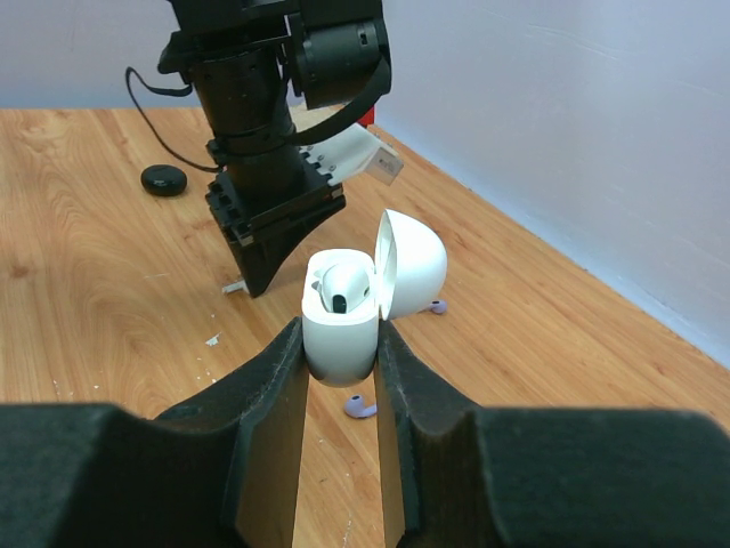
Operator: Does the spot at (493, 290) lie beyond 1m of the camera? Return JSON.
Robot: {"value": false}
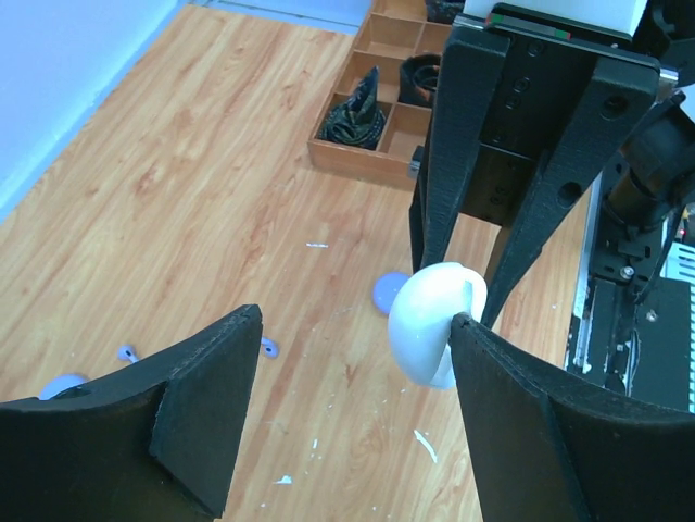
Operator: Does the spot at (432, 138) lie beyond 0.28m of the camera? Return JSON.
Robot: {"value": false}
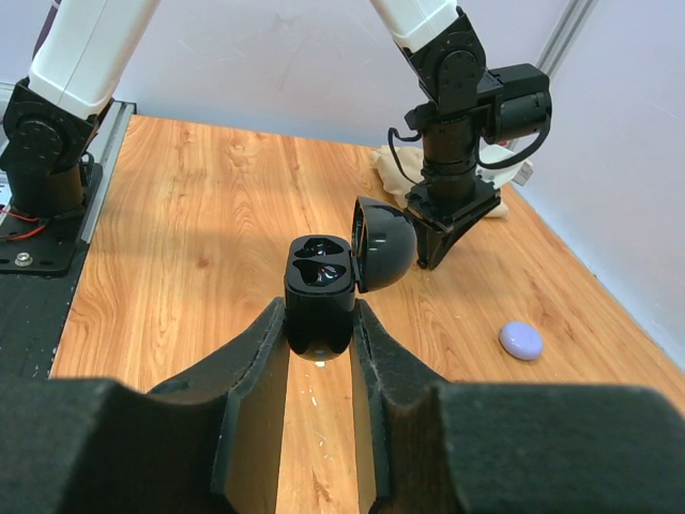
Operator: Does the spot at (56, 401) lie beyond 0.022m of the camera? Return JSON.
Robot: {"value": true}
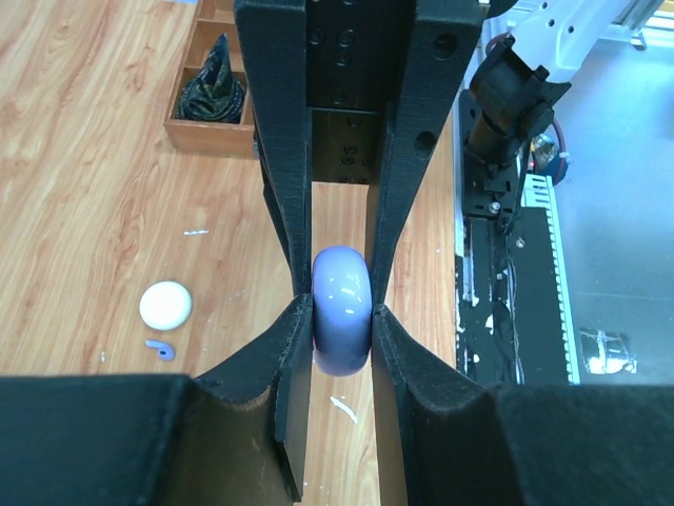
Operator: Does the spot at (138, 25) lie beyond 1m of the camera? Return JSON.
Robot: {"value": false}
